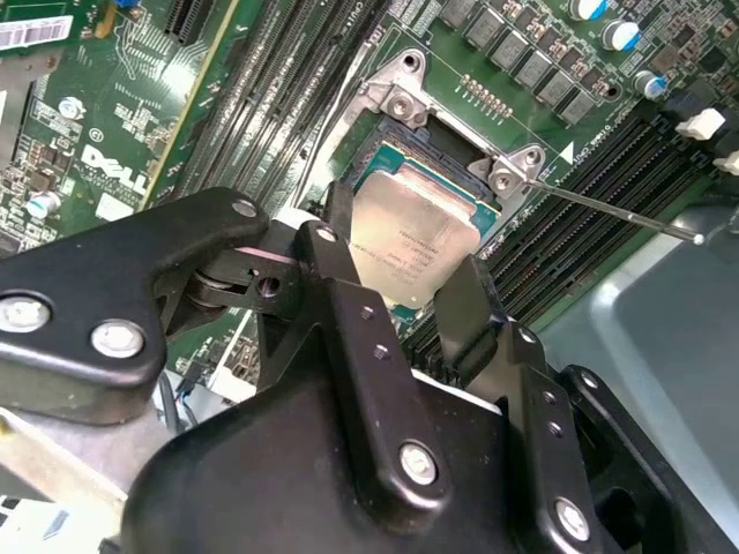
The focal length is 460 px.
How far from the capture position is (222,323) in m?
0.219

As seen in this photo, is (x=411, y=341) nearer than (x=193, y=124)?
No

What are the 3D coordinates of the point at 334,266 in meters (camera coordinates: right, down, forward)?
(-0.007, -0.002, 0.101)

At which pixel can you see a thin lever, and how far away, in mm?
(624,216), 124 mm

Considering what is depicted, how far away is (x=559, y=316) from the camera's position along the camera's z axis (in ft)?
0.672

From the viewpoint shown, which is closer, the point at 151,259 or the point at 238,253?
the point at 151,259

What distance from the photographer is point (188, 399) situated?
242 mm

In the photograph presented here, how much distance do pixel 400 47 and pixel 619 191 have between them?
0.098 metres

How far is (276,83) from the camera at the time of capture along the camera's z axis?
156 mm

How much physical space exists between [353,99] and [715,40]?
11.7 centimetres

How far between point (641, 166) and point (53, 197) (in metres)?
0.230

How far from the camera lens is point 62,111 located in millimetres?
165

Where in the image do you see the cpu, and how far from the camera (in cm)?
[415,240], 14.9 cm

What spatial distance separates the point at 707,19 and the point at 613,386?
12.5cm

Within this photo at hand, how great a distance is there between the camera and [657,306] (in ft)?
0.565

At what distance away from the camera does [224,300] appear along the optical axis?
102mm

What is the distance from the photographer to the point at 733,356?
0.457 ft

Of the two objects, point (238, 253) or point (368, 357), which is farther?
point (238, 253)

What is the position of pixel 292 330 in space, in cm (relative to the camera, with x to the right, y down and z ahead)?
(-1.6, 1.2, 9.9)
